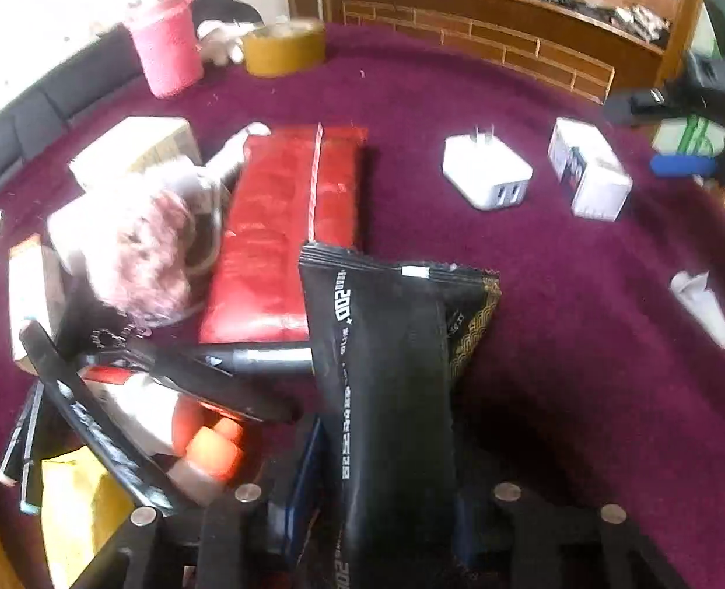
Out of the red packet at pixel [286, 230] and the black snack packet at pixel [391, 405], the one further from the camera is the red packet.
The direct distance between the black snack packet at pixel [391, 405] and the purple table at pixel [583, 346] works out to 11.8 centimeters.
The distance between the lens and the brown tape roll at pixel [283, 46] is 36.5 centimeters.
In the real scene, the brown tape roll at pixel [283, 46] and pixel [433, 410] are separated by 45.9 centimeters, point to point.
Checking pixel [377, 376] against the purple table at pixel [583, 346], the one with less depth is pixel [377, 376].
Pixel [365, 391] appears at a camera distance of 8.7 centimeters.
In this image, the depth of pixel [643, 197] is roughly 22.0 centimeters.
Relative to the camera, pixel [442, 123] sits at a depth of 27.5 centimeters.
